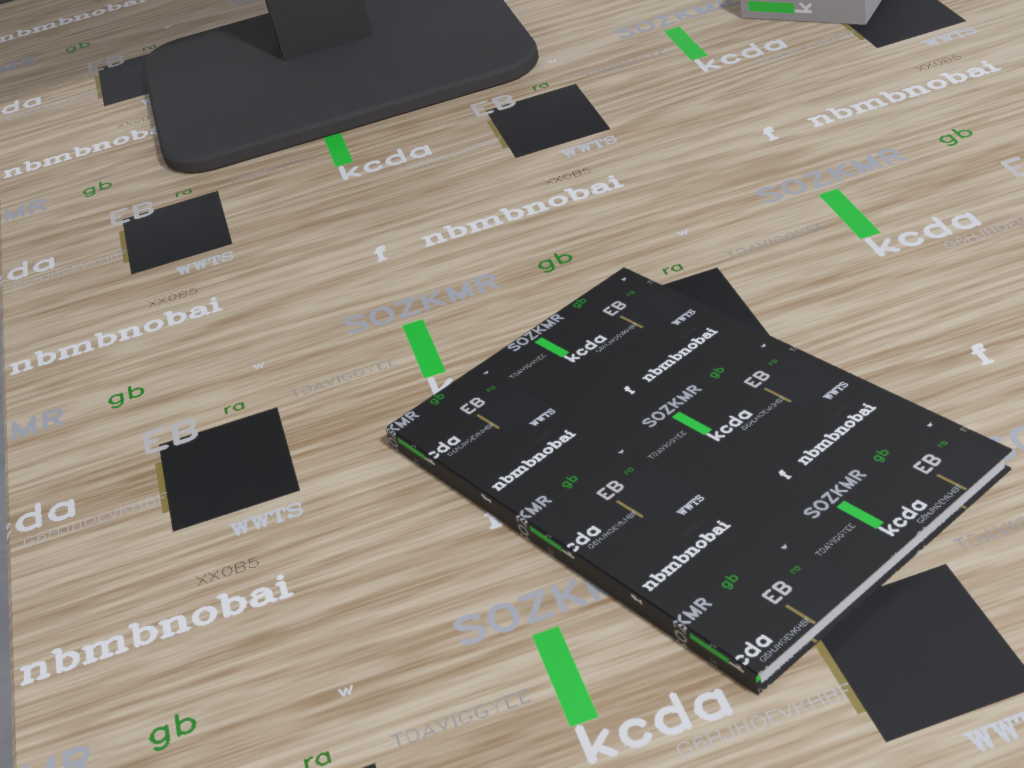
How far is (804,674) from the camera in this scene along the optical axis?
0.493 meters

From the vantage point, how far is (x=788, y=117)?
770 mm

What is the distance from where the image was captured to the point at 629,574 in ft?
1.729

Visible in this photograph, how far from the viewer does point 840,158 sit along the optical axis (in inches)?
28.79

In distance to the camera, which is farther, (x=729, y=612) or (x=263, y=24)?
(x=263, y=24)

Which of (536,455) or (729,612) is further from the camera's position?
(536,455)

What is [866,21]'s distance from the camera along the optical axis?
2.728 ft

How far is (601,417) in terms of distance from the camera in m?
0.595

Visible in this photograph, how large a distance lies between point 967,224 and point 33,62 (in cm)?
62.2

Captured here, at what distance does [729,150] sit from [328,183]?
8.25 inches

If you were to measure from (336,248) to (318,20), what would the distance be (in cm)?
21.0

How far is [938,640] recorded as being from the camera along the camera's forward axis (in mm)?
494

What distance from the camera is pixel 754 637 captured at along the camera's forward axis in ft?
1.624

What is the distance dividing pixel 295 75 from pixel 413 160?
0.416 feet

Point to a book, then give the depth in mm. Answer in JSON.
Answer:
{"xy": [700, 469], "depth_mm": 562}

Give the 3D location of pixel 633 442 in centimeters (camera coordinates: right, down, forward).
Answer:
(4.6, 2.2, 58.1)

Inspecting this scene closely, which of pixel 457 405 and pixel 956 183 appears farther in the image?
pixel 956 183

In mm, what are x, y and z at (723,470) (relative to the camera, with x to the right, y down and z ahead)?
(78, 32, 560)
